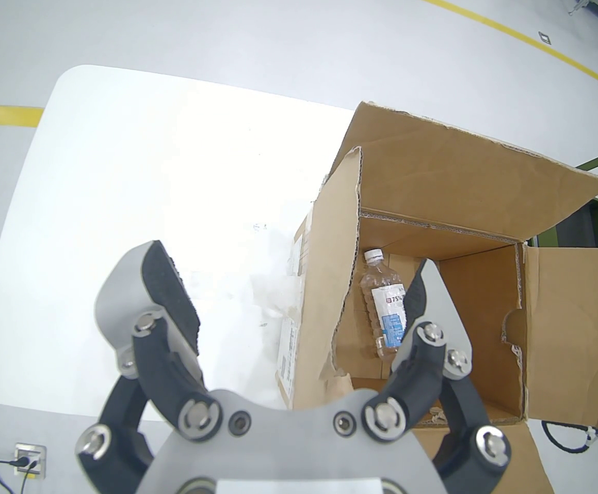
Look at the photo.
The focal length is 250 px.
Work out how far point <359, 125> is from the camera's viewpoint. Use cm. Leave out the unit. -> 20.1
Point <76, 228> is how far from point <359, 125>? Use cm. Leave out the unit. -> 44.7
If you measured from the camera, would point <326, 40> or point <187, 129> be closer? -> point <187, 129>
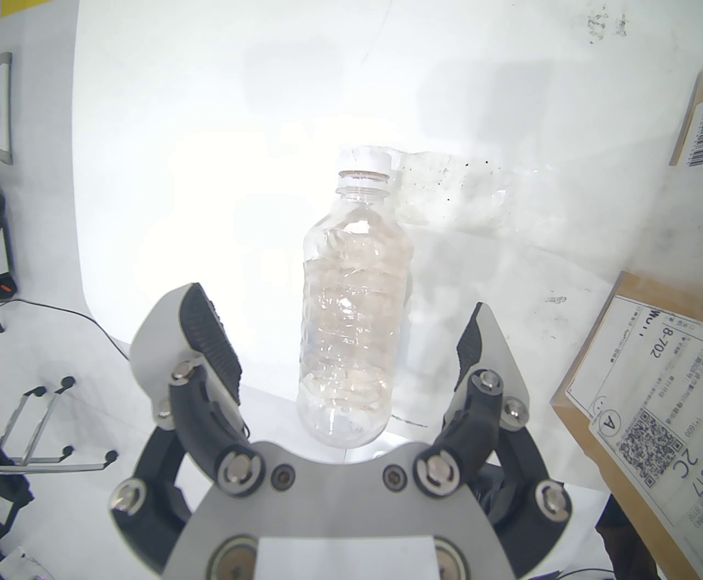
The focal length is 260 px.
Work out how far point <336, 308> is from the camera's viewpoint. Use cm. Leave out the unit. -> 14.0
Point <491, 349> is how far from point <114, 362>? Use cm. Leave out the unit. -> 162.1
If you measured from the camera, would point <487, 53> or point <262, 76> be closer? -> point <487, 53>
